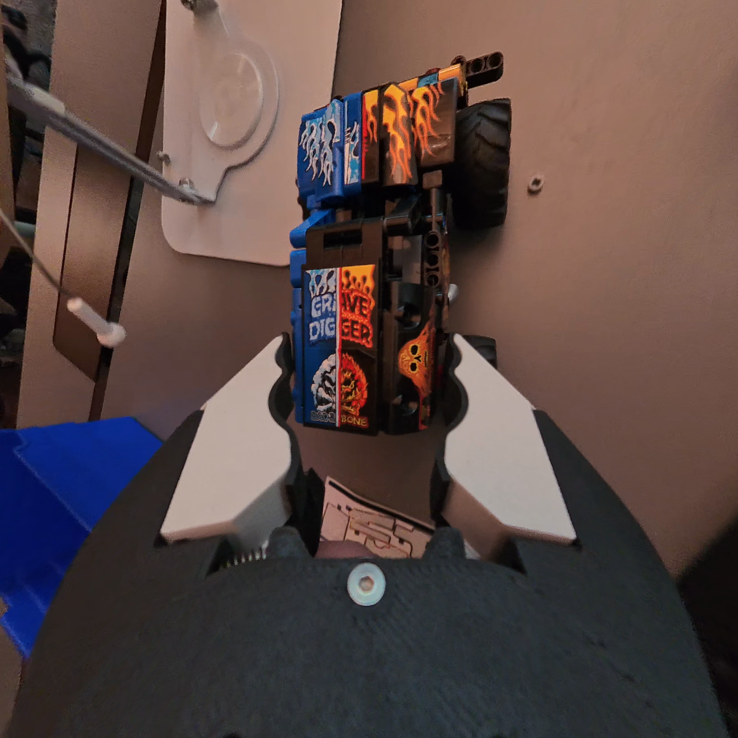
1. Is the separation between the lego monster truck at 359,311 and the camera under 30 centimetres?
Yes.
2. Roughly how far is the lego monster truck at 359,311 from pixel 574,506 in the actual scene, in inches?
The distance is about 3.2 inches.
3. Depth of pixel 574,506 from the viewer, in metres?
Pixel 574,506 sits about 0.064 metres away.
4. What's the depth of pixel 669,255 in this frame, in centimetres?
16.0 centimetres.
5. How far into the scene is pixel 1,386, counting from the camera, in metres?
I'd say 1.604 metres.
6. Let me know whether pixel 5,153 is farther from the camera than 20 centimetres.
No.
